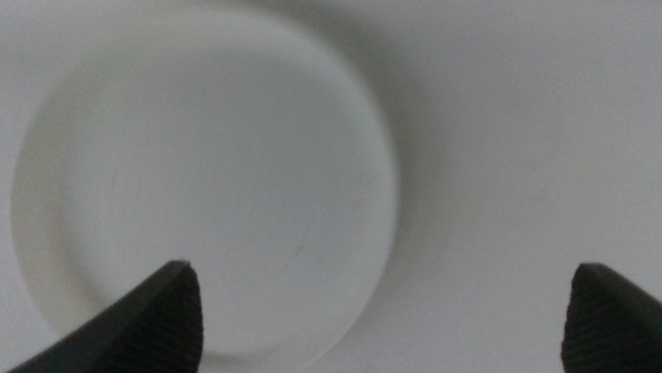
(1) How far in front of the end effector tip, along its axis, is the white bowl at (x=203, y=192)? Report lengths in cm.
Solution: Approx. 17.1 cm.
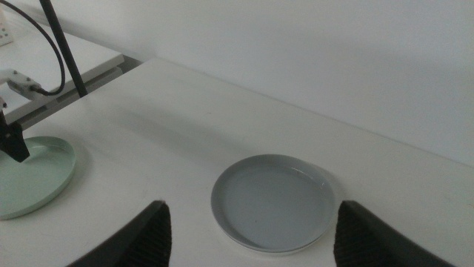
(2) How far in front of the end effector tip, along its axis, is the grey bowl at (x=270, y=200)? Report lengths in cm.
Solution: Approx. 34.8 cm.
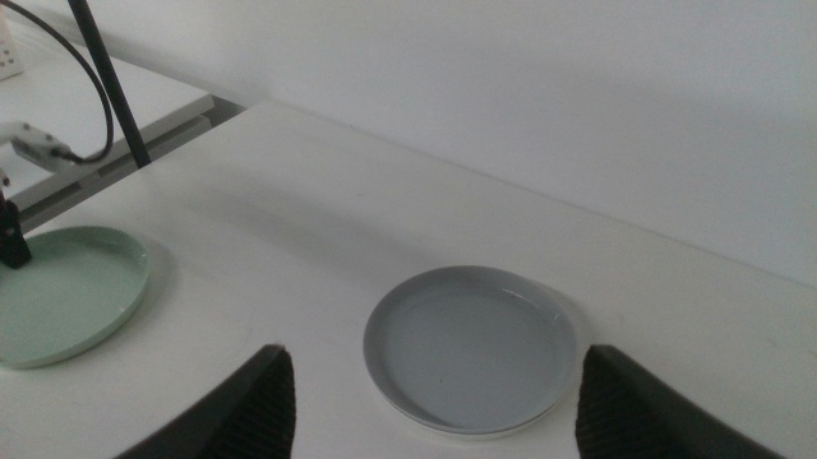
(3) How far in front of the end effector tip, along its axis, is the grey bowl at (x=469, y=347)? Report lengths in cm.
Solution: Approx. 34.5 cm.
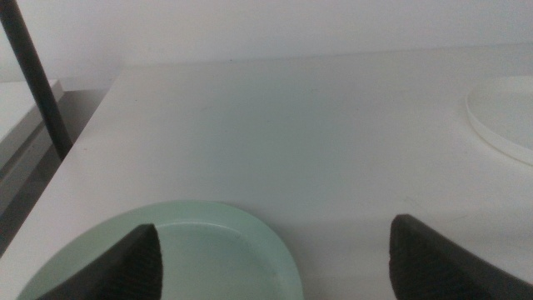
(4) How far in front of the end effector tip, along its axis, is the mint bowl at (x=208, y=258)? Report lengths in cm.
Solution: Approx. 13.7 cm.
